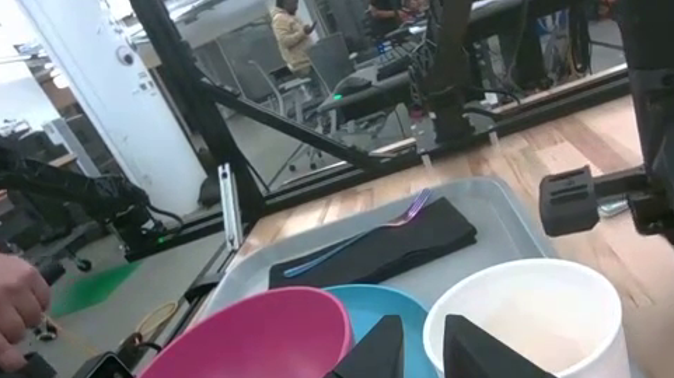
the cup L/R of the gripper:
Right
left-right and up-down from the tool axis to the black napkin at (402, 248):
Right by 0.015 m, then down by 0.110 m
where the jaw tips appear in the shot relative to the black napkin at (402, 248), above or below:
Below
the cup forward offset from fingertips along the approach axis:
0.117 m
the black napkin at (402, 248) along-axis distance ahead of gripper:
0.357 m
